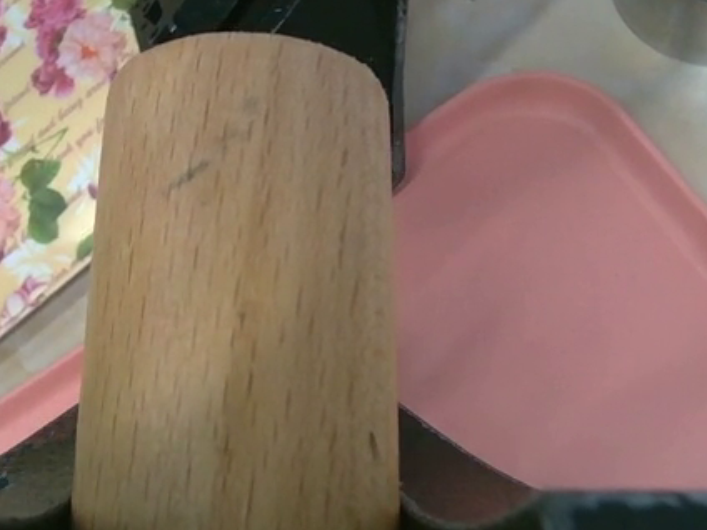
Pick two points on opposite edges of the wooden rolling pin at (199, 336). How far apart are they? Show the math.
Actual size ≈ 3.4 cm
Edge pixels: (87, 336), (392, 336)
Apparent size = 392 - 87 = 305 px
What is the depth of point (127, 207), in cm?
8.1
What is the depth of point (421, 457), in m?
0.090
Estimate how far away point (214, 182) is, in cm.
7.7
